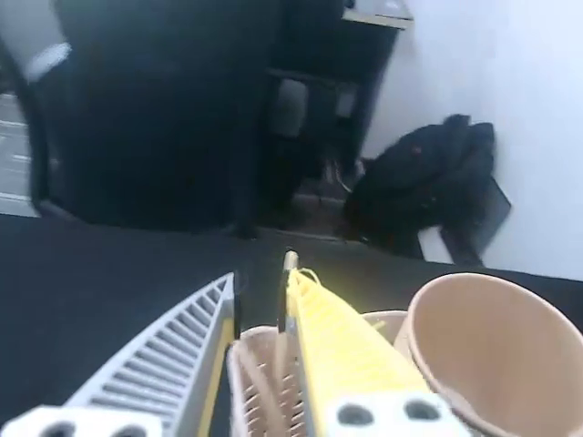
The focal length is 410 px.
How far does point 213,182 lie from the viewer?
0.708 m

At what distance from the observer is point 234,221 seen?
0.758 m

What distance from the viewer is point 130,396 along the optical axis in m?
0.080

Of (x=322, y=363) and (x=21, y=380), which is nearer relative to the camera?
(x=322, y=363)

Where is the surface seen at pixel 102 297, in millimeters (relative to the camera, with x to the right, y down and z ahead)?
(-161, 76, 376)

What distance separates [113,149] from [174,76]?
16.9 cm

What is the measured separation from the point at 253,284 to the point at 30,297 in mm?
200

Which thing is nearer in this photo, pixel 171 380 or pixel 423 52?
pixel 171 380

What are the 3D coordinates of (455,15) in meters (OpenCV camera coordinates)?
(0.417, -0.471, 0.992)

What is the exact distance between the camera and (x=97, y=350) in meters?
0.337

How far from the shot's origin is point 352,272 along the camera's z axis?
1.535ft

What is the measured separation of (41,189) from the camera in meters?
0.746

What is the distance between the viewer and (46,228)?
0.434 metres

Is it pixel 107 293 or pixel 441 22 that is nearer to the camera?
pixel 107 293

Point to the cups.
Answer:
[484,345]

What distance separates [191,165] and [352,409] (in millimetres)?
643

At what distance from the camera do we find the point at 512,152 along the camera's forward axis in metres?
0.878

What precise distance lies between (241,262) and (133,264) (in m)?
0.108
